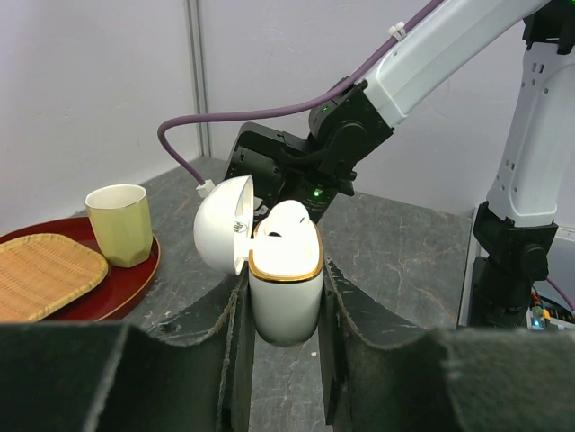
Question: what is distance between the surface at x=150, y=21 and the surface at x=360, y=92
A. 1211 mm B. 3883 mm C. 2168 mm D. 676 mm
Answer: D.

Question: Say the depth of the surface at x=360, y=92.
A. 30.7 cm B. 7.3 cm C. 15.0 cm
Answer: A.

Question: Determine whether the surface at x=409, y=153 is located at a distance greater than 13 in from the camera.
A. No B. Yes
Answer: B.

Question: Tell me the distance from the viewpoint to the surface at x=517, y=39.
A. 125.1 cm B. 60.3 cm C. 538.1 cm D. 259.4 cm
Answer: B.

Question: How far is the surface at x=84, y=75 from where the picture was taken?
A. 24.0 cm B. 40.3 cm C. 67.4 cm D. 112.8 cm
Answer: C.

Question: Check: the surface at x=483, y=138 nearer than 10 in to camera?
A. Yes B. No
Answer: B.

